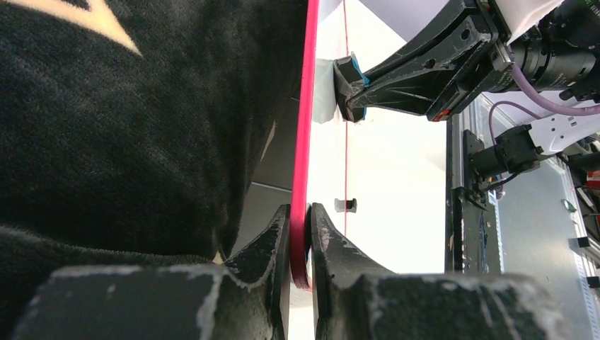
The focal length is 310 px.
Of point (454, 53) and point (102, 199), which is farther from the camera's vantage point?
point (454, 53)

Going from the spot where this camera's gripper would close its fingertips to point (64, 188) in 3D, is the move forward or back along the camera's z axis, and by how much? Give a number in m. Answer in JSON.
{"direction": "back", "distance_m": 0.026}

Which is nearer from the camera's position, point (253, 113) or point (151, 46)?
point (151, 46)

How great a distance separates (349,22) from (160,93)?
1.931 ft

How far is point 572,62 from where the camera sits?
257 mm

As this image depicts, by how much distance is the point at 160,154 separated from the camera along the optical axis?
15.5 cm

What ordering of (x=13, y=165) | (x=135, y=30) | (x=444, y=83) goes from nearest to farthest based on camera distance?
(x=13, y=165) → (x=135, y=30) → (x=444, y=83)

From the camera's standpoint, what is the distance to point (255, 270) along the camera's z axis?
74 millimetres

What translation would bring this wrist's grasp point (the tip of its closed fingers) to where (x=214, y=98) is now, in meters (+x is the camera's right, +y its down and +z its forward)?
(-0.053, -0.063, 0.037)

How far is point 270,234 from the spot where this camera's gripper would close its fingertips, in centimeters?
4.7

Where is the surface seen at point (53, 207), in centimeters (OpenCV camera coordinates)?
(-10.0, 1.4, 12.0)

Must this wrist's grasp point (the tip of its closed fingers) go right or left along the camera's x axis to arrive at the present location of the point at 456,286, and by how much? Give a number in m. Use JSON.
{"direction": "right", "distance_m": 0.019}

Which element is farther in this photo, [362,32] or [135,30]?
[362,32]

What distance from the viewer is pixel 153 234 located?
15.4cm

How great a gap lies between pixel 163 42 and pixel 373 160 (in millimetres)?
414

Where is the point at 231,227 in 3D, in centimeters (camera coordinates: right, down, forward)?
(-5.5, 4.2, 22.9)

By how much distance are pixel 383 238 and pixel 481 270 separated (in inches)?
9.84

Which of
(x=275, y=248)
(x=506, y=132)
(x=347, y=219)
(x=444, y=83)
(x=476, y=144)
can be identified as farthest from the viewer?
(x=476, y=144)

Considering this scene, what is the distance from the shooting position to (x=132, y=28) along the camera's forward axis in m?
0.154

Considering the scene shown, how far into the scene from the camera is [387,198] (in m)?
0.510

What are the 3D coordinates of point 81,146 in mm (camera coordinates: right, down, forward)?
(-95, -10, 129)

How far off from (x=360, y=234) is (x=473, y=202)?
32.9 cm

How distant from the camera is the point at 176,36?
170mm

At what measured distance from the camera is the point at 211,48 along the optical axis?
0.188 m

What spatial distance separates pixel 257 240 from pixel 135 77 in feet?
0.359

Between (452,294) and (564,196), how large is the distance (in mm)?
1204

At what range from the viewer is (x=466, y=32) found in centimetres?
22.7
